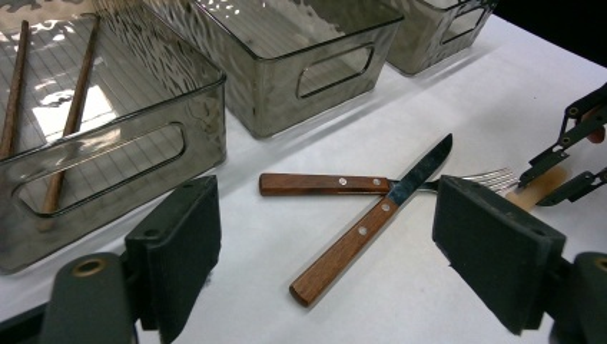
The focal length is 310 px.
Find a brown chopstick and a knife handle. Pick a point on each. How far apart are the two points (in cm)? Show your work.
Brown chopstick: at (16, 89), depth ≈ 24.8 cm
Knife handle: at (312, 283), depth ≈ 18.6 cm
Difference across the image ≈ 27.1 cm
Depth difference = 24.8 - 18.6 = 6.2 cm
Distance = √(difference across the image² + depth difference²) = √(27.1² + 6.2²) = 27.8 cm
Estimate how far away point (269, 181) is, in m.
0.225
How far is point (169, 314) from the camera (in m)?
0.068
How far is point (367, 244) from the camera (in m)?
0.215
